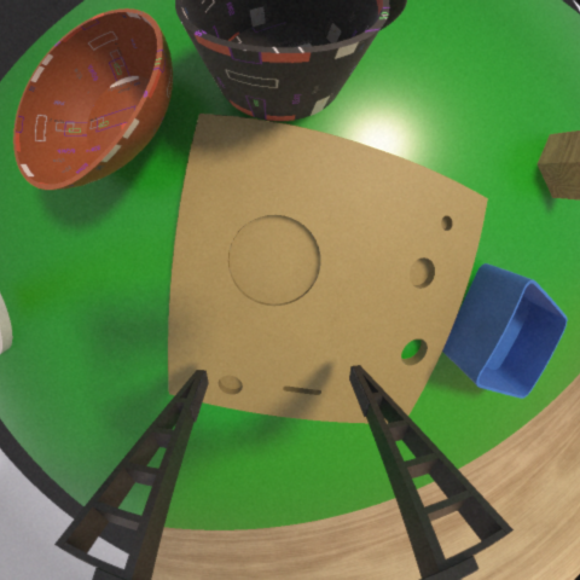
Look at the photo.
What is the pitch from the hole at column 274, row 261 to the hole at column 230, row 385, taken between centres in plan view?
91 mm
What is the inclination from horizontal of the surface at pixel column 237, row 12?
88°
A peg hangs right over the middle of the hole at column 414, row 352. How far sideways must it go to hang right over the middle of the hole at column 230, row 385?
133 mm
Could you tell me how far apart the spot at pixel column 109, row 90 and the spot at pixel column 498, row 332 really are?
305 mm
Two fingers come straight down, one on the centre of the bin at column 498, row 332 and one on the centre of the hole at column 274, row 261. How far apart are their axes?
197 mm
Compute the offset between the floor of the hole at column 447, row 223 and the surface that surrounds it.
6 mm
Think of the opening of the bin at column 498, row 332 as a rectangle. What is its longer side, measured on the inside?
96 mm
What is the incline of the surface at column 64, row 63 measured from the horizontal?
78°
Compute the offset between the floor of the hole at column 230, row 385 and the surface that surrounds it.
6 mm
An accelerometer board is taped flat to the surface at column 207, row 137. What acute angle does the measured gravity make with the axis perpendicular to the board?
0°
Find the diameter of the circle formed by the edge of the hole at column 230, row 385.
17 mm
